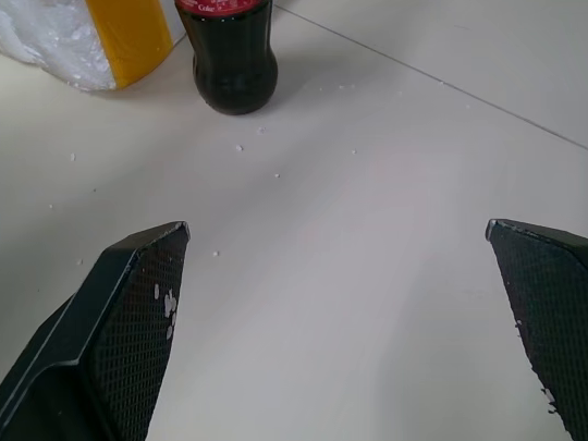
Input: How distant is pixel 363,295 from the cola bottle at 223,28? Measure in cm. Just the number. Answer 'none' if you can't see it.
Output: 16.1
